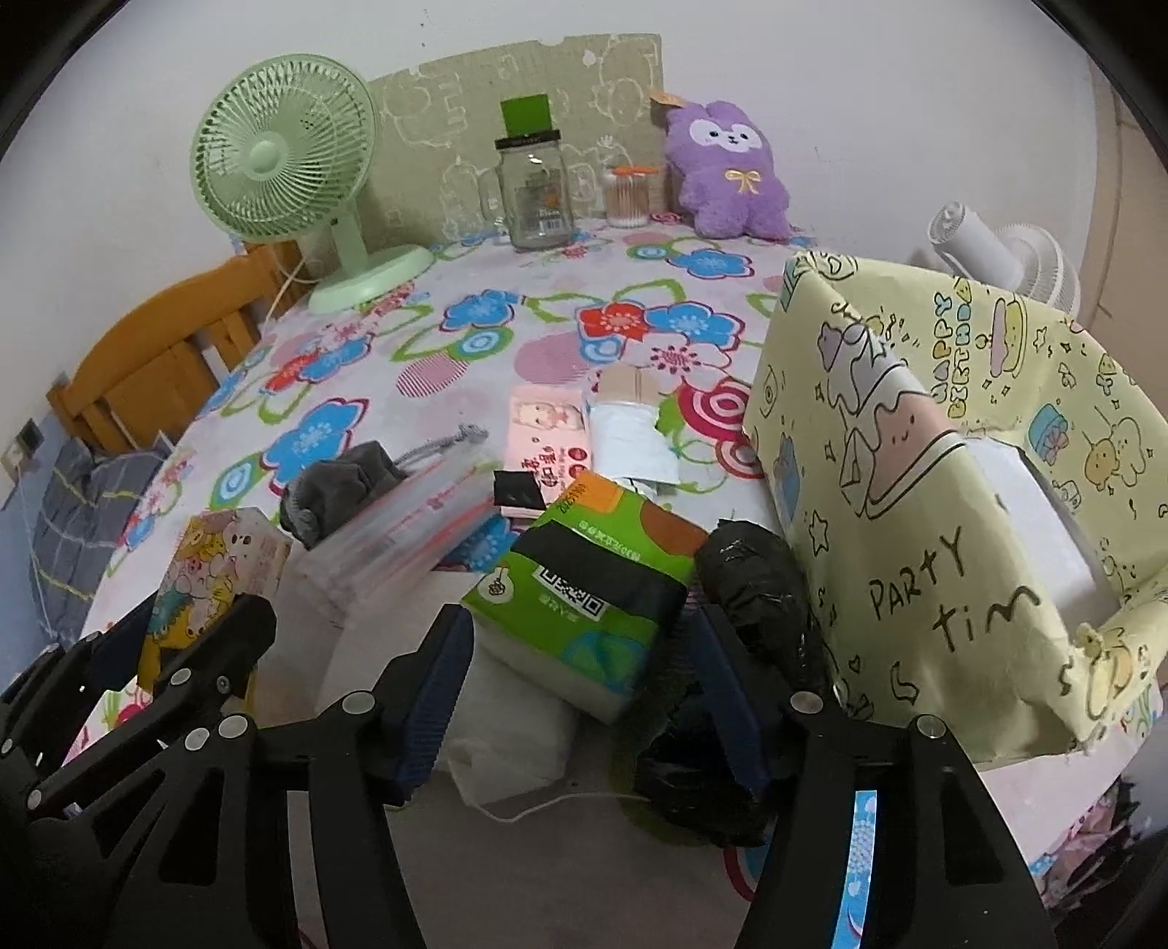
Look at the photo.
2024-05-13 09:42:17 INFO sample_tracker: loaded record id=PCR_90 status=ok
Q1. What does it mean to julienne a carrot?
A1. Cut it into thin matchsticks

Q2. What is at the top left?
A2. It is a desk fan.

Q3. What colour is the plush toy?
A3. Purple

Q4. Could you tell me the width of the green tissue pack near <585, 577> (mm)?
A4. About 52 mm

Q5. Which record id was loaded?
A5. The record id loaded was PCR_90.

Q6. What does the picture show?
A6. A robot gripper reaches over a table with a floral cloth, holding various packs, bags, a jar, a fan, a plush toy and a patterned bin.

Q7. How far apart are the pale yellow party-print box near <913, 475> and the purple plush toy near <731, 176> in real space, point to point (mm)?
A7. About 488 mm

